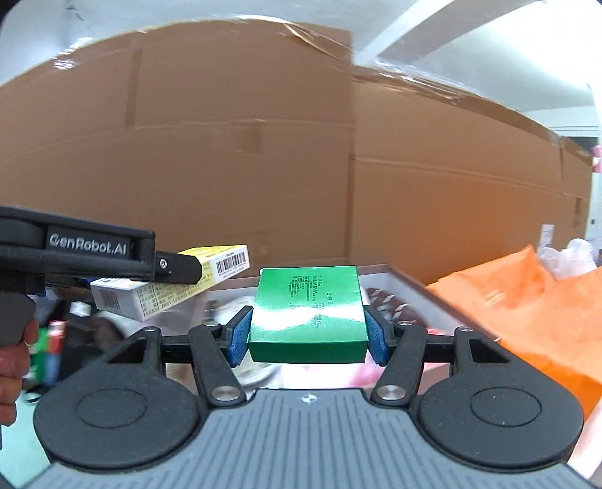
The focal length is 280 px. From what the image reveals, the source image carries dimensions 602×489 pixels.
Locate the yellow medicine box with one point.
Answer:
(222, 263)

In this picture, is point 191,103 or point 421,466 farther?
point 191,103

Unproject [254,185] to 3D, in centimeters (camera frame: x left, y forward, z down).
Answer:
(8.2, 40.9, -8.8)

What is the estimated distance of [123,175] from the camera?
0.35 meters

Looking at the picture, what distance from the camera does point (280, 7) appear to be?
1.15m

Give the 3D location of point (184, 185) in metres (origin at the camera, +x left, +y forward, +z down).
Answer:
(0.186, 0.384, -0.088)

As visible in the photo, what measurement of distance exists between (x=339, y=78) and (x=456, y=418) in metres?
0.46

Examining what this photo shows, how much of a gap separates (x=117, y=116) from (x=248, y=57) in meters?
0.22

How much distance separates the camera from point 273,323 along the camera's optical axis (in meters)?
0.11

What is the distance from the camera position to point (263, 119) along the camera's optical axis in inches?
15.12

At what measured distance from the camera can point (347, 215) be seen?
1.493 feet

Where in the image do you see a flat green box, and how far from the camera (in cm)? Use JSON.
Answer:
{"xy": [309, 309], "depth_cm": 11.9}

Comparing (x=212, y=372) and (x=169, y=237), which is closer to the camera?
(x=212, y=372)

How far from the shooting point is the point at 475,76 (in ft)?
5.39

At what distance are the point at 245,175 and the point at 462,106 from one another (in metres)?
0.44

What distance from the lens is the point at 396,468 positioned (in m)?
0.03

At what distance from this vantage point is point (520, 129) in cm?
48.5

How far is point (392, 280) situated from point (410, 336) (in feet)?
1.25

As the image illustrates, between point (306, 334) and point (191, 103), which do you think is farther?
point (191, 103)
